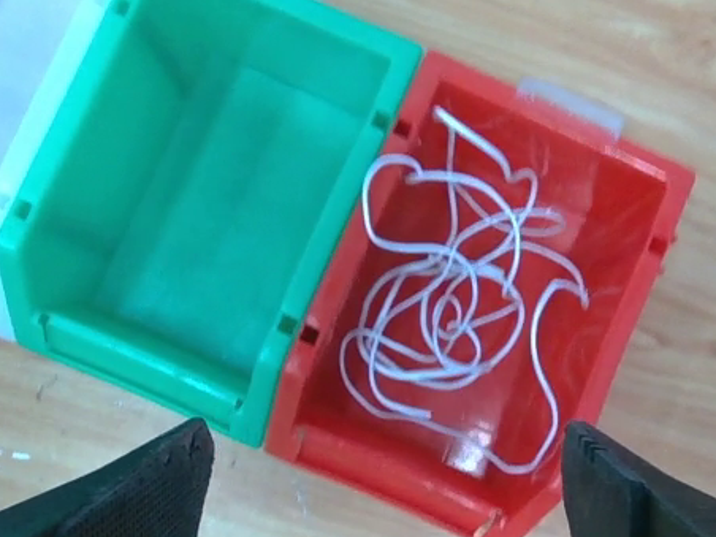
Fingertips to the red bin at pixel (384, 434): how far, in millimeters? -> The gap is 182 mm.
